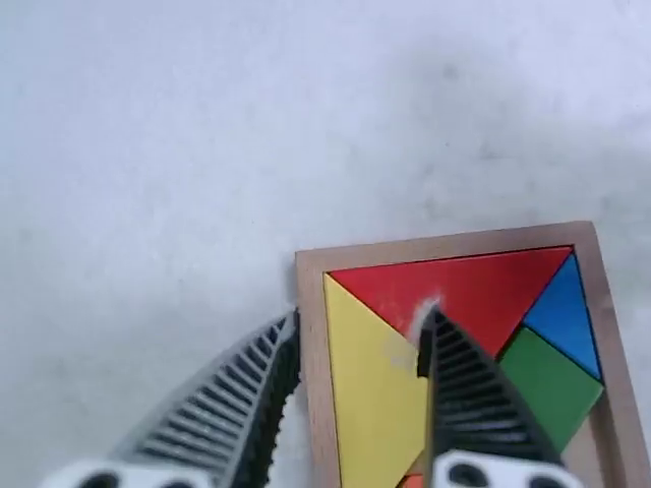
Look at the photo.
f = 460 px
the spot at pixel [455, 470] depth value = 8 centimeters
distance the red triangle located at [458, 290] to the spot at pixel [455, 470] = 10 centimeters
distance from the yellow triangle located at [372, 397] to the light blue triangle located at [566, 311] = 8 centimeters
lens-to-yellow triangle located at [372, 397] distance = 17 centimeters
the spot at pixel [230, 181] depth from viewpoint = 19 centimeters
depth to the red triangle located at [458, 290] = 17 centimeters
